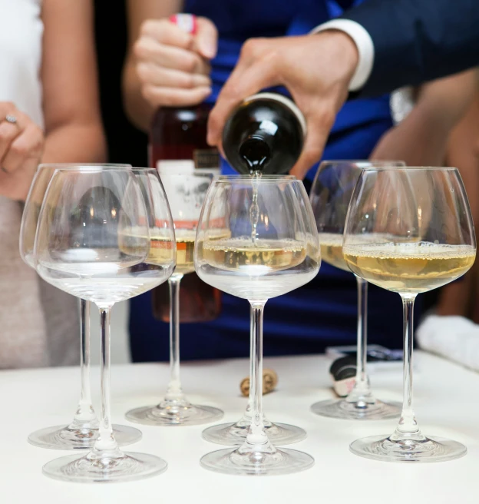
the wine glass filled with white wine at (256, 279) depth (from camera): 36.9 in
the amber wine bottle at (181, 159) longest dimension: 12.5 in
the wine glass filled with white wine at (256, 279) maximum length: 8.4 in
